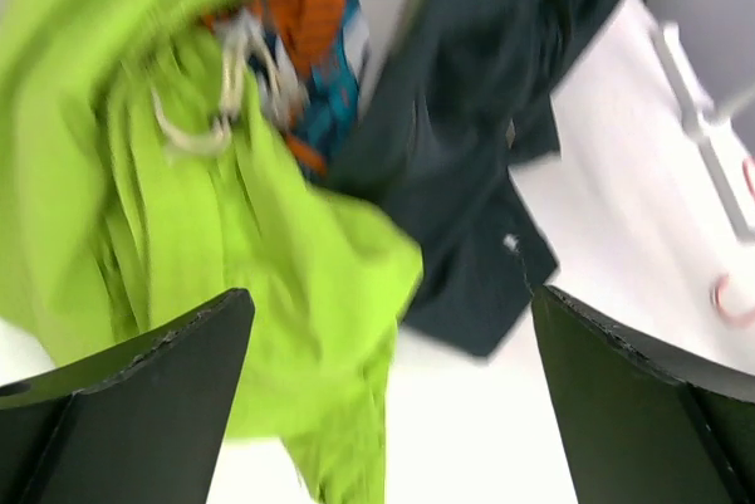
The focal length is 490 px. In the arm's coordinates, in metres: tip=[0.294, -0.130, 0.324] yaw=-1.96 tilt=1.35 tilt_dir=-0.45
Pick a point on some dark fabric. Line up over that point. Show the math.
Dark fabric: pixel (515, 4)
Spot straight below the gripper: (308, 411)
Offset right in the image: about 0.111 m
Offset up in the image: about 0.249 m
Image right, in the arm's axes = (cos(yaw), sin(yaw)) = (cos(-1.96), sin(-1.96)) = (-0.379, -0.925)
Image up, in the arm's axes = (-sin(yaw), cos(yaw)) = (0.925, -0.379)
Move = offset right * image right + offset up * image up = 0.111 * (-0.379, -0.925) + 0.249 * (0.925, -0.379) = (0.188, -0.197) m
Goal = tip + move = (0.294, -0.130) + (0.188, -0.197) = (0.482, -0.327) m
Distance to move = sqrt(0.188^2 + (-0.197)^2) = 0.272 m
Already lined up (within 0.02 m)? 0.272 >= 0.02, so no
